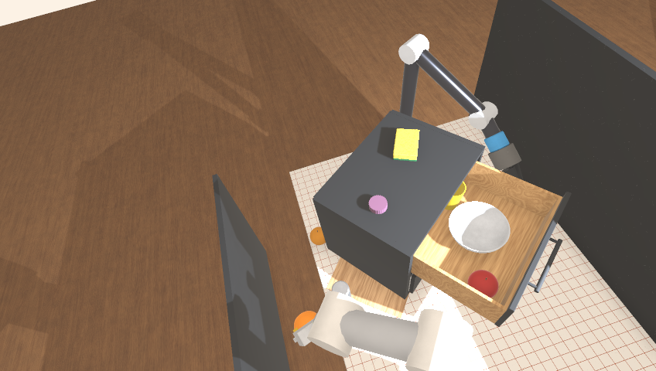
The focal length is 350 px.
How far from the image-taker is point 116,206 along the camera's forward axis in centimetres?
230.2

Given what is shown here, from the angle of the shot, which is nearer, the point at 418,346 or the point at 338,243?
the point at 418,346

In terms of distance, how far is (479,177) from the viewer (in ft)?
3.570

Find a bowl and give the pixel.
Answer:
(479, 227)

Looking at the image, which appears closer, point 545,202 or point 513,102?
point 545,202

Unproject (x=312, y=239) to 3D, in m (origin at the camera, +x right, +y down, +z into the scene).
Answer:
(-0.056, 0.189, 1.242)

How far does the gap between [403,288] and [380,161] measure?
1.263 feet

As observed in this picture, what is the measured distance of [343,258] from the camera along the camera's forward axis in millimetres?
1222

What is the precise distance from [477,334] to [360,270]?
393mm

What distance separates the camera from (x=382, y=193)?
982mm

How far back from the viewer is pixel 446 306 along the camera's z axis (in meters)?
1.094

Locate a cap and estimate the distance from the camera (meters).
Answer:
(377, 204), 0.943 meters

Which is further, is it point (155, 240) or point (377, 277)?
point (155, 240)

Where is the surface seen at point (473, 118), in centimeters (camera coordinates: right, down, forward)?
(46.2, -21.2, 111.9)

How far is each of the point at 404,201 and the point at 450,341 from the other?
44.4 centimetres

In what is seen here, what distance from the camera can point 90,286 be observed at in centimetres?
198.5

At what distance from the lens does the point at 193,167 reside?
7.925ft

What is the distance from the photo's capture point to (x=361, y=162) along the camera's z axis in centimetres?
105.6

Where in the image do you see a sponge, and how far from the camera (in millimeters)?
(406, 144), 1039 millimeters

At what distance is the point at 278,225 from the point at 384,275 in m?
1.080
